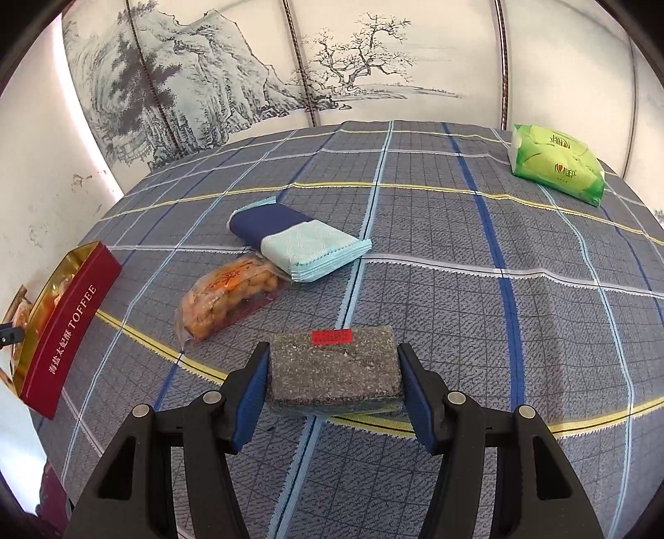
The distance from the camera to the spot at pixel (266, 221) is 19.6 cm.
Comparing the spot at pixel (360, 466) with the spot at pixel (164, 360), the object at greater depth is the spot at pixel (164, 360).
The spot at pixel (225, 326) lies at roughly 16.4 cm from the camera.
